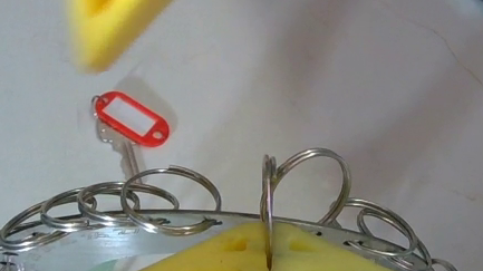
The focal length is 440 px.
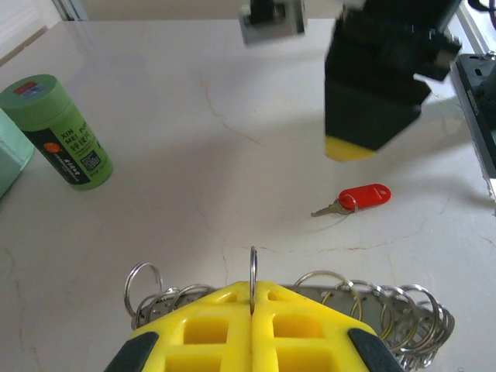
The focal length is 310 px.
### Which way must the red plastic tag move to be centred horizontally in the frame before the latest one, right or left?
right

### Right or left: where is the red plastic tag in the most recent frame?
right

